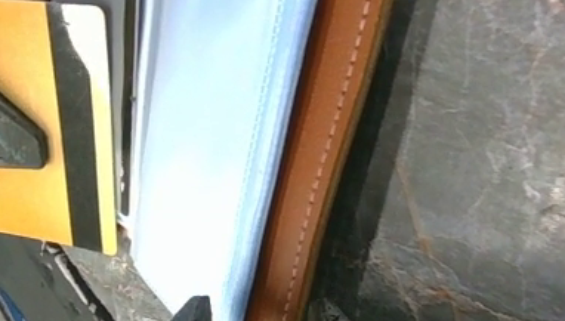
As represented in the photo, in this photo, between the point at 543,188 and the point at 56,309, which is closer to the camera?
the point at 543,188

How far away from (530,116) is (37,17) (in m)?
0.152

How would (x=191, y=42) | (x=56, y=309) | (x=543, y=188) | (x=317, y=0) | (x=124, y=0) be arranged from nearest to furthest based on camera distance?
(x=543, y=188) → (x=317, y=0) → (x=191, y=42) → (x=124, y=0) → (x=56, y=309)

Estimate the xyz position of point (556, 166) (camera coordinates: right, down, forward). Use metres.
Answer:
(0.046, 0.001, 0.109)

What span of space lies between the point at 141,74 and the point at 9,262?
0.603 ft

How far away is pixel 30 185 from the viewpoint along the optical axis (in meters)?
0.224

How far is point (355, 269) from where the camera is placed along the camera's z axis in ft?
0.472

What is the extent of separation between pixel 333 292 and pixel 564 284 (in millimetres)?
56

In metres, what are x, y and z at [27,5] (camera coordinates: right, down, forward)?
(-0.078, -0.047, 0.200)

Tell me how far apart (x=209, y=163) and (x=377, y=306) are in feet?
0.174

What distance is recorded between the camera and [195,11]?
161mm

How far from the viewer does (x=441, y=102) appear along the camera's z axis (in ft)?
0.410

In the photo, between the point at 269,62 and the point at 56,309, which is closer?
the point at 269,62

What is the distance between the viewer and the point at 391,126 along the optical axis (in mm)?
134

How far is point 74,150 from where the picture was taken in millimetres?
216

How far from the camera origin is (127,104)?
198 mm

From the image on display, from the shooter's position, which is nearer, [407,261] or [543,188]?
[543,188]

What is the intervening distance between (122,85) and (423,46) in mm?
103

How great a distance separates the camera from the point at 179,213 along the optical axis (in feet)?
0.557

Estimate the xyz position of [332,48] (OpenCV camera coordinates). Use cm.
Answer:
(1.0, -2.2, 13.0)

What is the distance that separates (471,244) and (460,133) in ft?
0.069

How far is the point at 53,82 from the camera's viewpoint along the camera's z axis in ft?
0.683

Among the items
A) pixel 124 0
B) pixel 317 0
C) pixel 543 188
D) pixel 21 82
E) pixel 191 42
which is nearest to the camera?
pixel 543 188
